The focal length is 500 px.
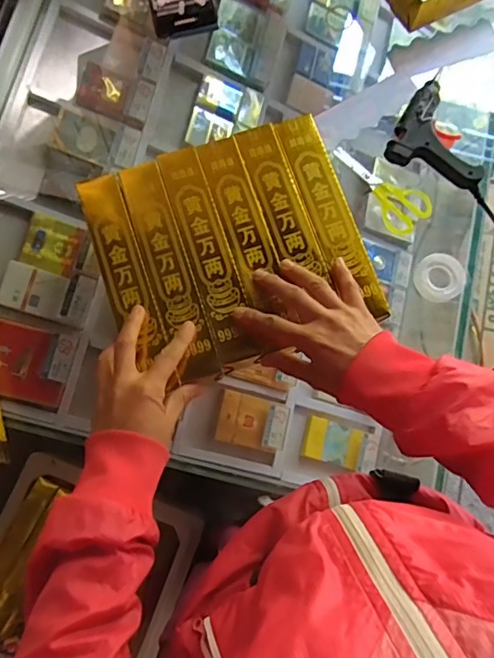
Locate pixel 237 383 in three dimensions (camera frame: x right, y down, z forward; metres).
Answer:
(-0.013, 0.073, 0.651)

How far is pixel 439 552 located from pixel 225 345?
278 millimetres

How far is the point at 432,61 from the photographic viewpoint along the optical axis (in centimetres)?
62.0

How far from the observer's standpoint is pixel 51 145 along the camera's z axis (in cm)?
61.1

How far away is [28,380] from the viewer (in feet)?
1.828

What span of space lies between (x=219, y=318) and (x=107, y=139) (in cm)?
29.9

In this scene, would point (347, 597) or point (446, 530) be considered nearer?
point (347, 597)

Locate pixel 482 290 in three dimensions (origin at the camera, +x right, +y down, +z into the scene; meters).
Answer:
(0.349, -0.055, 0.770)

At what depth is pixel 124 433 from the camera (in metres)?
0.407

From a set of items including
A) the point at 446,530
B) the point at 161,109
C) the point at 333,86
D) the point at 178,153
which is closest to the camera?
the point at 446,530

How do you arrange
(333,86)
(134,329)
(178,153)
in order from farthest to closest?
(333,86)
(178,153)
(134,329)

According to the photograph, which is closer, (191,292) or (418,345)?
(191,292)

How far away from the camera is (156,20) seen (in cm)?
59.4

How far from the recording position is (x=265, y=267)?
504 mm

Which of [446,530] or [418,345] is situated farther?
[418,345]

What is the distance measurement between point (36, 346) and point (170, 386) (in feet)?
0.621

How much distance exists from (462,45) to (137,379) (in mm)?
543

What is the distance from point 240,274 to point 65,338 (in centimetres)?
22.1

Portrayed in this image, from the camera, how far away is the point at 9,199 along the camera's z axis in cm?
58.4

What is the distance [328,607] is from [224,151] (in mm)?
440

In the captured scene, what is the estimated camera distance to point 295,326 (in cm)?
44.8

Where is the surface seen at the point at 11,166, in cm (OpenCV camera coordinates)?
(-27.7, -19.0, 59.4)

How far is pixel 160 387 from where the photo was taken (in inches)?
16.88
